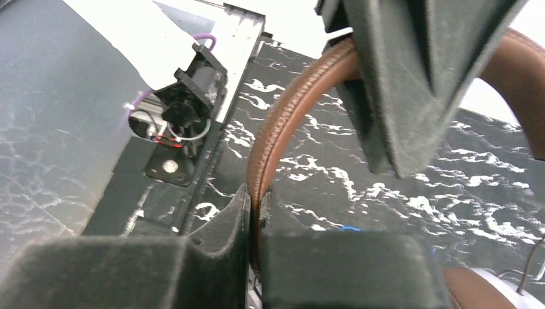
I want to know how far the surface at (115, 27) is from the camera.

289 millimetres

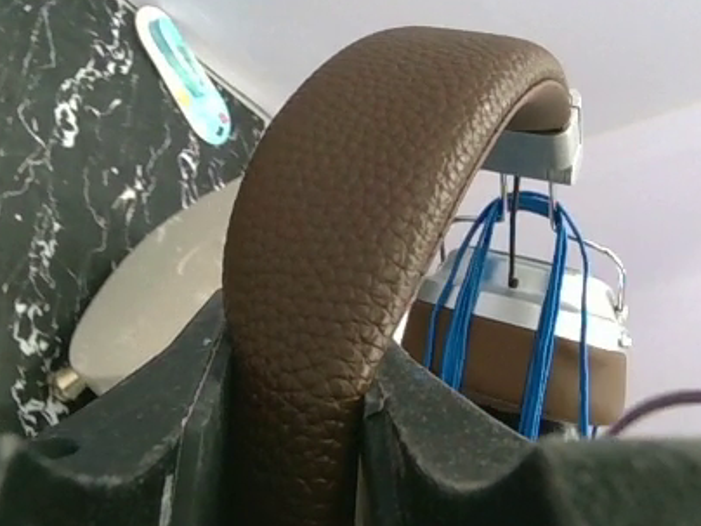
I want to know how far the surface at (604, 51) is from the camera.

884 millimetres

